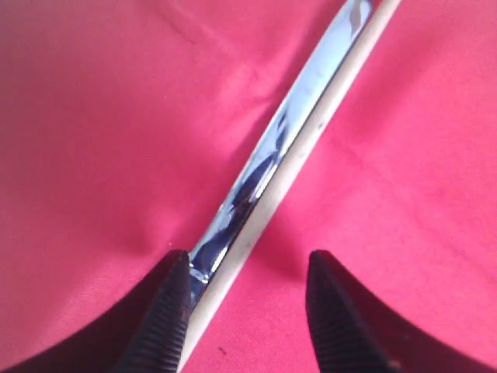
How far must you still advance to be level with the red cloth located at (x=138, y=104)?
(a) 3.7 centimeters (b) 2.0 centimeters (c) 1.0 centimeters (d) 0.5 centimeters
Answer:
a
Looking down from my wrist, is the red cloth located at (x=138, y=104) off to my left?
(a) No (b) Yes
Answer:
b
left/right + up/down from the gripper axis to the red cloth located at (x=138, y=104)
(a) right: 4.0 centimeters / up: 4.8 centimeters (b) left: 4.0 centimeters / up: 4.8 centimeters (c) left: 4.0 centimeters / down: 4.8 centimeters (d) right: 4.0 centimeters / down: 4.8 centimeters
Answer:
b
